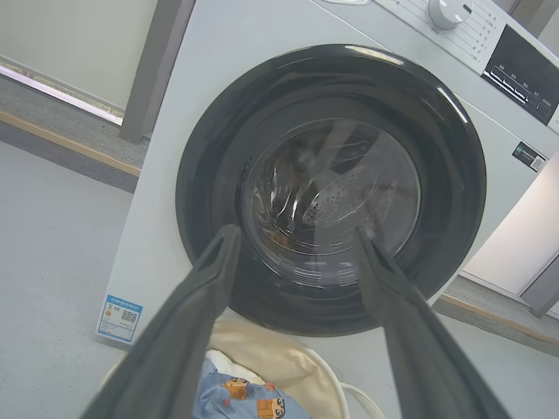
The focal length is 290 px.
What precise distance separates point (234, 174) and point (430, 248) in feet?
1.140

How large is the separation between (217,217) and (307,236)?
0.575ft

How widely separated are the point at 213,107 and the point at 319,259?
331mm

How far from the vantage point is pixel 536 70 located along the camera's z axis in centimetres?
39.7

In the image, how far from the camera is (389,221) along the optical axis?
0.503m

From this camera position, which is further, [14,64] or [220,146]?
[14,64]

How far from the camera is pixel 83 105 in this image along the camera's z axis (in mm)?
1101

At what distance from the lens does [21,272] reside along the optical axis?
66.7 cm

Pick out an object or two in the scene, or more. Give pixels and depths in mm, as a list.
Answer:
- door (212, 146): 411 mm

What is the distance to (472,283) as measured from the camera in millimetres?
1635

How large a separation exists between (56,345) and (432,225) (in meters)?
0.723

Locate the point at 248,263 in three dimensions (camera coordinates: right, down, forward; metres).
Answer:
(-0.052, 0.091, 0.497)

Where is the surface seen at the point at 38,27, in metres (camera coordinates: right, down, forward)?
(-0.852, -0.643, 1.013)

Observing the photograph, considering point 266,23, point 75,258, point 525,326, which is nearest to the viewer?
point 266,23

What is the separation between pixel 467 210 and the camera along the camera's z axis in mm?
432

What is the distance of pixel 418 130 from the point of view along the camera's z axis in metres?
0.404

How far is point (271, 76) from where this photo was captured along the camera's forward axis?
370 millimetres

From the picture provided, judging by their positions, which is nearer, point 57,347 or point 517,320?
point 57,347
